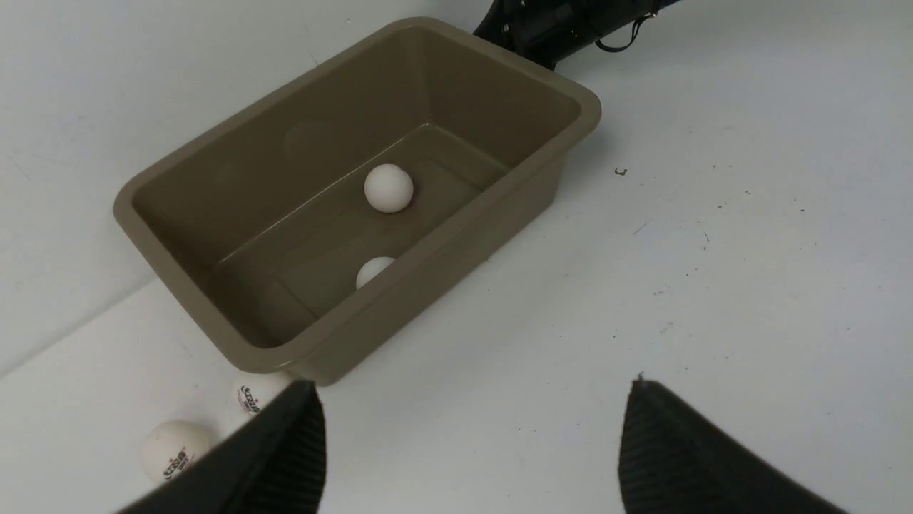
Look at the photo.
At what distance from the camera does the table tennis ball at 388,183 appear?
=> 0.525 m.
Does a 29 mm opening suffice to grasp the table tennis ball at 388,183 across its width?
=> No.
